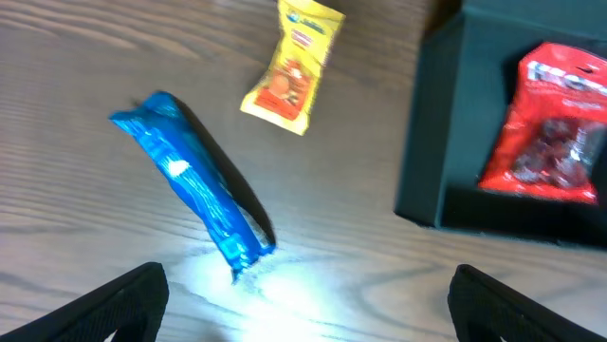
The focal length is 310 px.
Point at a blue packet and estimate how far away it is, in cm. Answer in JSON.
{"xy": [156, 123], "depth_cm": 26.5}
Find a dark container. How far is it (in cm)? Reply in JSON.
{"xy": [472, 51], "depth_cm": 31.8}
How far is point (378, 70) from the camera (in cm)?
32.2
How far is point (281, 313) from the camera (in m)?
0.320
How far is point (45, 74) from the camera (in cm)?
28.8
